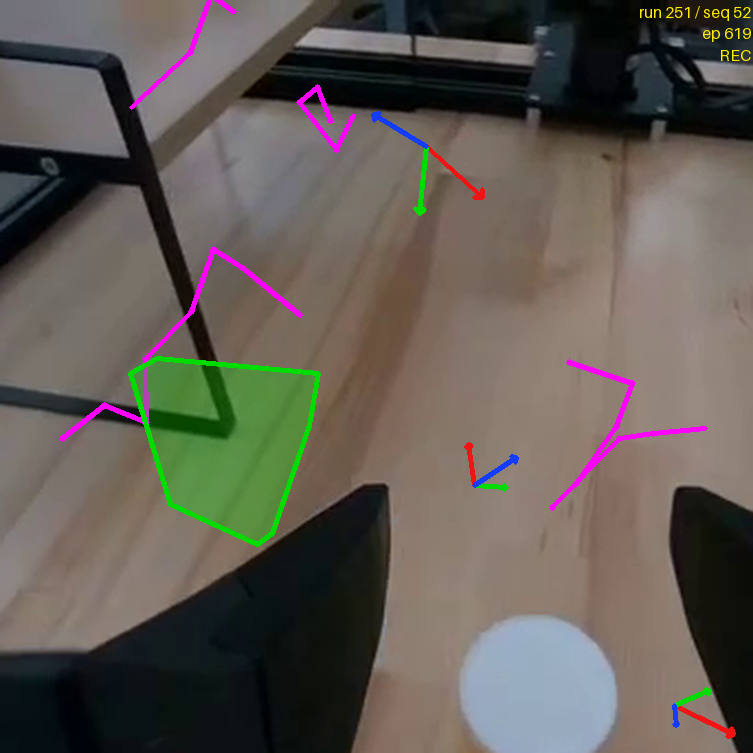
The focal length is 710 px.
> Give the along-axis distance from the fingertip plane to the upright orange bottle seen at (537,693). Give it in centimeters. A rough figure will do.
6 centimeters
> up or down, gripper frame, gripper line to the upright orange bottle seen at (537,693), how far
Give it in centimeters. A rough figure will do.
9 centimeters down
